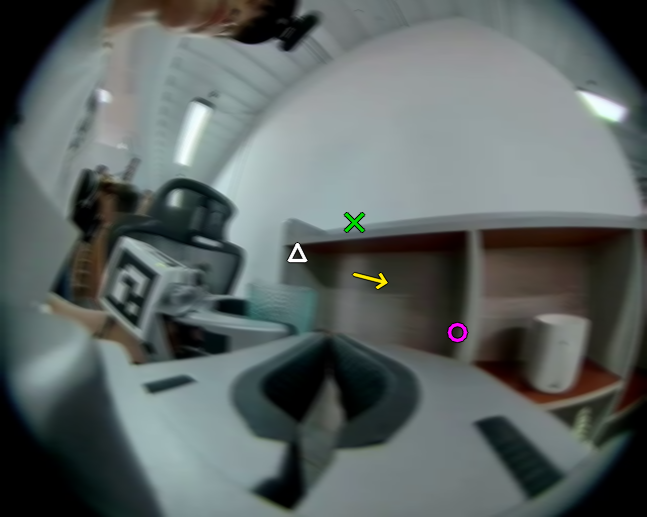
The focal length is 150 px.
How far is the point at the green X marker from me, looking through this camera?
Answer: 37.4 centimeters.
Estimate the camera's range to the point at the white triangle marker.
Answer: 32.8 centimeters.
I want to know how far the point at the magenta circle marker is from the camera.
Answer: 16.3 centimeters.
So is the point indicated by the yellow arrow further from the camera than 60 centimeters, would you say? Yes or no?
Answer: No.
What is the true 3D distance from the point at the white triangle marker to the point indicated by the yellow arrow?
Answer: 19.7 centimeters.
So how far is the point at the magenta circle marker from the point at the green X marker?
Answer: 30.9 centimeters.
